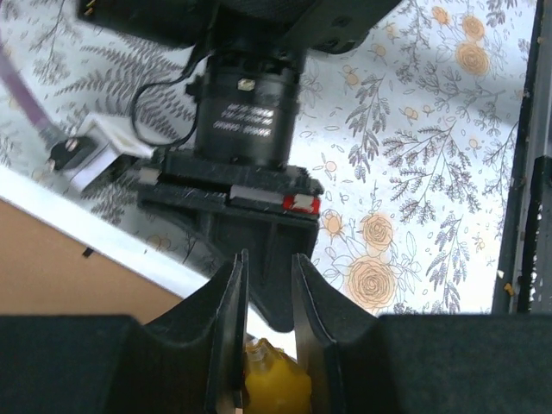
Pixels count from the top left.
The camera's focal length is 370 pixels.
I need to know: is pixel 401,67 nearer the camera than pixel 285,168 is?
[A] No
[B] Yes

A

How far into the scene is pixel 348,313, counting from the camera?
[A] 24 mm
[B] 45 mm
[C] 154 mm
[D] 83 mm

D

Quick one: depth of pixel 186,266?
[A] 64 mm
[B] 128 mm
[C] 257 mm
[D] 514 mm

C

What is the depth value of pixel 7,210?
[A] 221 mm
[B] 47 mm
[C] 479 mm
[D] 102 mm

A

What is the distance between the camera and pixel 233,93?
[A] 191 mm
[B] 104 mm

A

